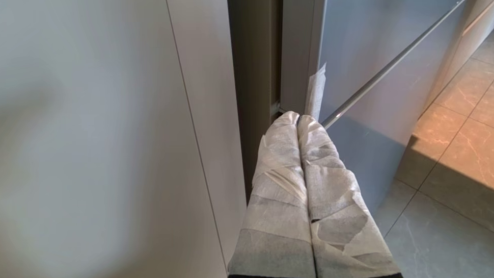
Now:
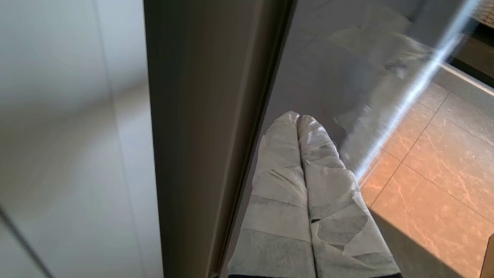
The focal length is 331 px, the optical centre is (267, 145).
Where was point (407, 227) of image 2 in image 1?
[483, 176]
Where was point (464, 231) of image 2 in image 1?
out of view
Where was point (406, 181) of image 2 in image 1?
[476, 134]
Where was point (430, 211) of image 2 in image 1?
out of view
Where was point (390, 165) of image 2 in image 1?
[456, 121]
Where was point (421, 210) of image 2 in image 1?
out of view
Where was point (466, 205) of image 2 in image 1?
out of view
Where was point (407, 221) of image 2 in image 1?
[483, 170]
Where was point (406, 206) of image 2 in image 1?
[479, 157]
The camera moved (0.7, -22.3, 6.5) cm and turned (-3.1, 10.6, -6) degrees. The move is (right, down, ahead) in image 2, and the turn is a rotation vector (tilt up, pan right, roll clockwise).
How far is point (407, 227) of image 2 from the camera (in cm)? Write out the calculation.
Same point in image 1: (483, 176)
Lens distortion: small
Corrected for the turn = (483, 176) rotated by (3.1, -10.6, 6) degrees = (401, 173)
Parallax in y = 173 − 227 = -54 px
Pixels from centre = 173 − 145 = 28 px
Depth = (focal length × move down − pixels from centre × move ahead) ÷ parallax = (331 × (-22.3) − 28 × 6.5) ÷ (-54) = (-7381.3 − 182) ÷ (-54) = -7563.3 ÷ (-54) = 140.1 cm
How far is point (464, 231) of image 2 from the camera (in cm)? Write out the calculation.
Same point in image 1: out of view, so can't triangulate
Depth by eye ≈ 144.2 cm
